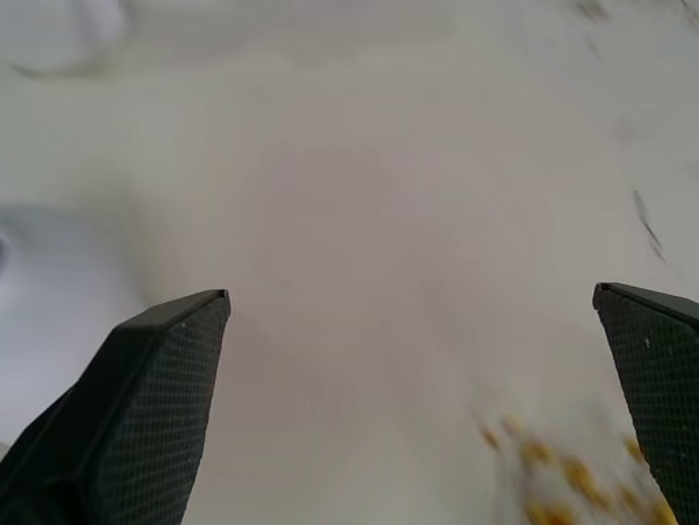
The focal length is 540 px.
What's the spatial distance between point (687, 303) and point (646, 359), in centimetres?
1.1 cm
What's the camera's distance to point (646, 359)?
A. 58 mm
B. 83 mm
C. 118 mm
B
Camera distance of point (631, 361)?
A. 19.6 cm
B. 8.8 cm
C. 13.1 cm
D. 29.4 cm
B
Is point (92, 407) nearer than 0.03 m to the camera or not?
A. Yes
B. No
B
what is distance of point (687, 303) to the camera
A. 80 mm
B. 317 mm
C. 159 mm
A
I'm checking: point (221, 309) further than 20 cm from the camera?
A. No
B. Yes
A
